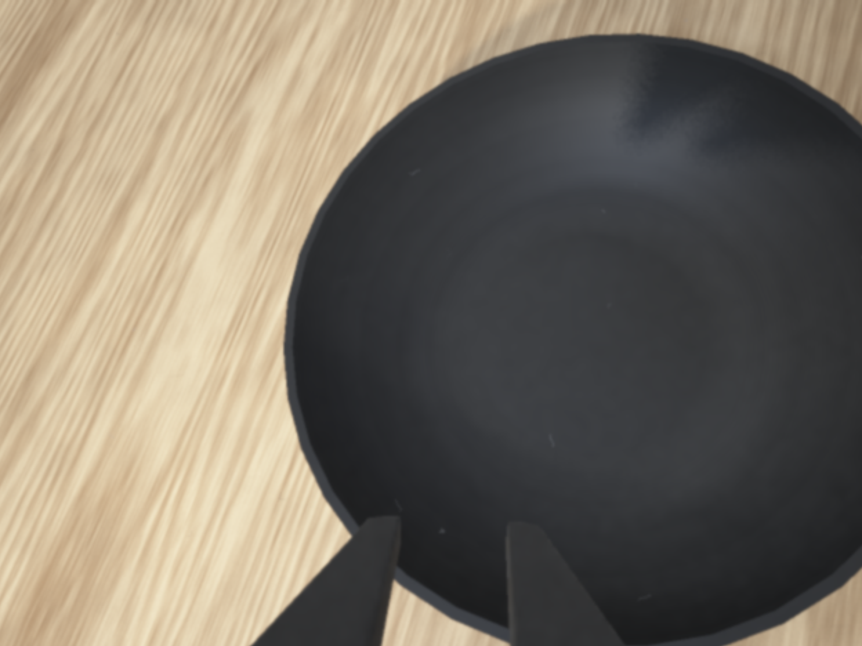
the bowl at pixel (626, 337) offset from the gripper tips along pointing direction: 11.2 centimetres
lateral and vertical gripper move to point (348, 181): left: 3.9 centimetres, up: 3.7 centimetres
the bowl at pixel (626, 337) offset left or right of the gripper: right: 5.0 centimetres
